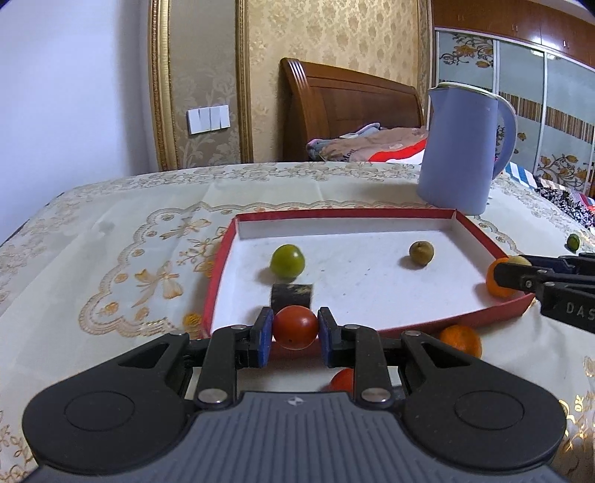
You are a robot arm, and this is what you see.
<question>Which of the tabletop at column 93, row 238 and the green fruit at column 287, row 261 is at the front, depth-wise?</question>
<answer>The green fruit</answer>
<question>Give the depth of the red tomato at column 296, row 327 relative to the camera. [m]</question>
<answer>Approximately 0.134 m</answer>
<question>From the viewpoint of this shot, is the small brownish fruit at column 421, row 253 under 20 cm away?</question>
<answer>No</answer>
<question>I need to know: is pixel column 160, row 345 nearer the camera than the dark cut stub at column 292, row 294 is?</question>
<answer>Yes</answer>
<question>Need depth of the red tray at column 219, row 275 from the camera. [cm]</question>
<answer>Approximately 25.5 cm</answer>
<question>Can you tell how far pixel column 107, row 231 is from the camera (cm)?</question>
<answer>Approximately 37.8 cm</answer>
